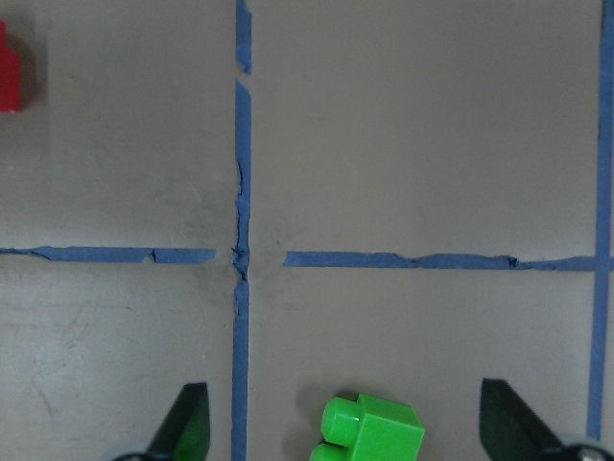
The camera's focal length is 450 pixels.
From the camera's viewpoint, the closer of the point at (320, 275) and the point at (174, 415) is the point at (174, 415).
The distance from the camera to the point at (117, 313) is 29.2 centimetres.
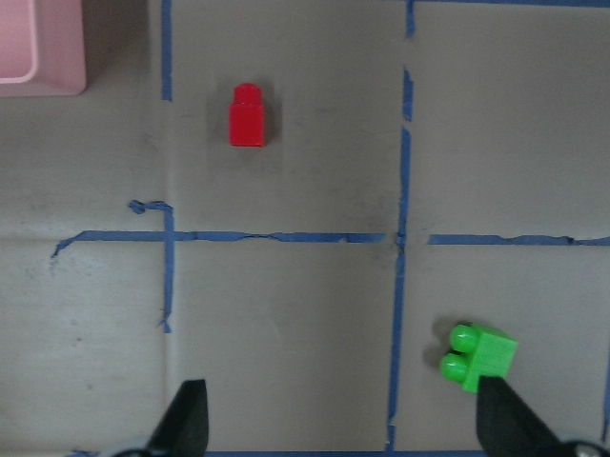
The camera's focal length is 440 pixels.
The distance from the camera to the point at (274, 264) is 45.6 centimetres.
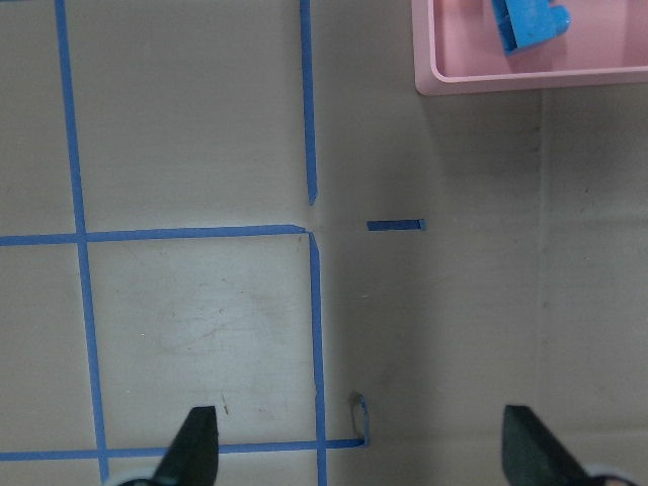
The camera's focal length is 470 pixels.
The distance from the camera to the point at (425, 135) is 47.9 centimetres.
